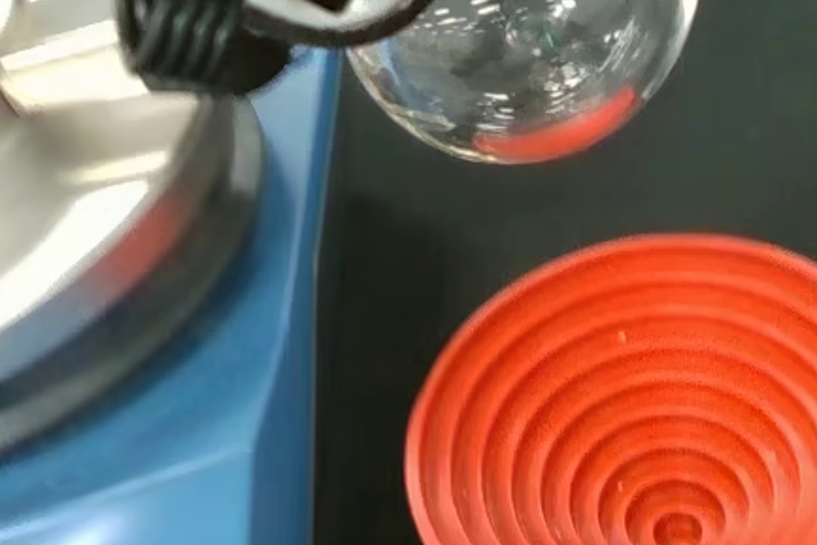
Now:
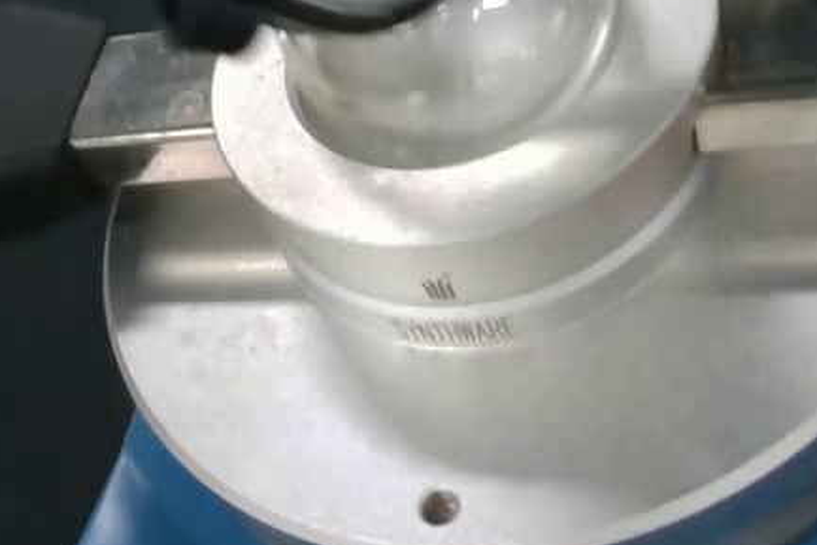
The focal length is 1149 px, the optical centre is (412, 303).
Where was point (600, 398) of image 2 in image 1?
out of view
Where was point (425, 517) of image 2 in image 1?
out of view
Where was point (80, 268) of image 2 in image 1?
out of view
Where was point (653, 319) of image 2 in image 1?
out of view
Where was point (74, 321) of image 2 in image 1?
out of view
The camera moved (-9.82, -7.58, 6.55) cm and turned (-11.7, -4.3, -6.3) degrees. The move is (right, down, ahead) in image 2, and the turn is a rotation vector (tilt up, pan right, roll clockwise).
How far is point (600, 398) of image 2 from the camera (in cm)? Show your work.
Same point in image 1: out of view, so can't triangulate
Depth: about 16.6 cm
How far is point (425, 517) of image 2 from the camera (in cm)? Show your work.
Same point in image 1: out of view, so can't triangulate
Depth: about 16.5 cm
